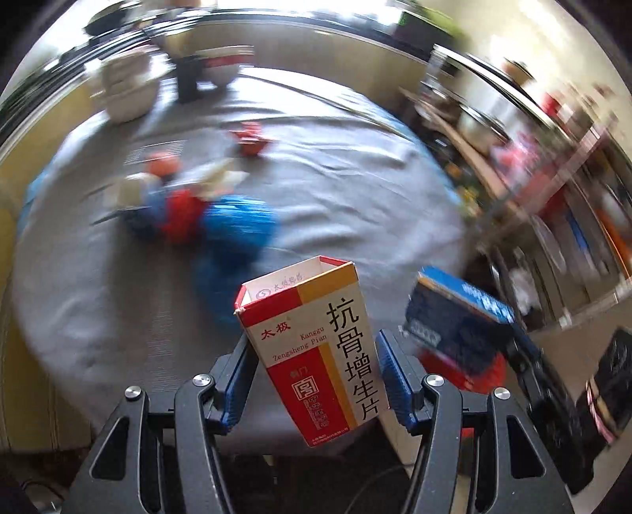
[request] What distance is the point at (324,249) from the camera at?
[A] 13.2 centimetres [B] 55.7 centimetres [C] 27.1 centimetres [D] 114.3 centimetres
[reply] C
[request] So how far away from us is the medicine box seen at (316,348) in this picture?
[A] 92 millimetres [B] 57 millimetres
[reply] A
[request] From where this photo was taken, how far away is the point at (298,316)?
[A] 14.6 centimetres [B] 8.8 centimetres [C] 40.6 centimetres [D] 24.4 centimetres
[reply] B
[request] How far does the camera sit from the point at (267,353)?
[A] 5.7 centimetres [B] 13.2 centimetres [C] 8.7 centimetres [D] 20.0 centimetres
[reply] C
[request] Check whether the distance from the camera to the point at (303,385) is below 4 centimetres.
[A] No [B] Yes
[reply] A
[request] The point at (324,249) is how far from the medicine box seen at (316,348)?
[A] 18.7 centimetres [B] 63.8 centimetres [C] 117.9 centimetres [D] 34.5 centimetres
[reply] A
